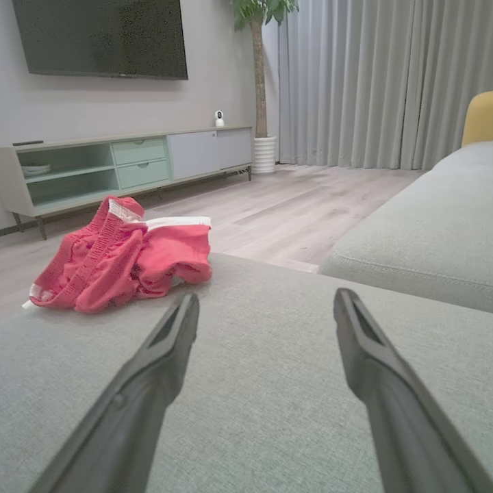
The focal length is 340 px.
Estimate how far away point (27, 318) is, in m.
0.41
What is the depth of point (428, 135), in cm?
333.2
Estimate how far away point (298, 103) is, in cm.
393.1
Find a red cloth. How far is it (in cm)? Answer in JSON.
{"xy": [120, 259], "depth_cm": 39.2}
